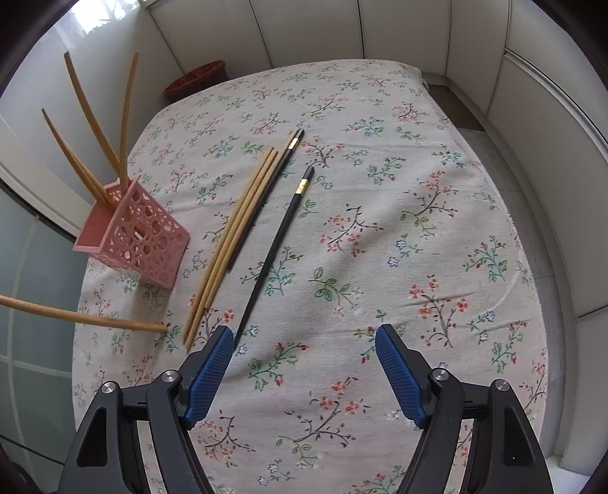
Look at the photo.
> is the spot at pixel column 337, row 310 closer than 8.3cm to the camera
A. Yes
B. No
B
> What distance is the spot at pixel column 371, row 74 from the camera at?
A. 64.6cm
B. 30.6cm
B
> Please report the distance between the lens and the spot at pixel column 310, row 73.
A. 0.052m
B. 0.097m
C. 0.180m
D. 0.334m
D
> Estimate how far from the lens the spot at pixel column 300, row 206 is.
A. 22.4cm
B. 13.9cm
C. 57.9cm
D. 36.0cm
A
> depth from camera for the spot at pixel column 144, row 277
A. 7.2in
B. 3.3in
A
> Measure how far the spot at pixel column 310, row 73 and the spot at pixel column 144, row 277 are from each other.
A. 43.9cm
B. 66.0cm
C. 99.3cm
A
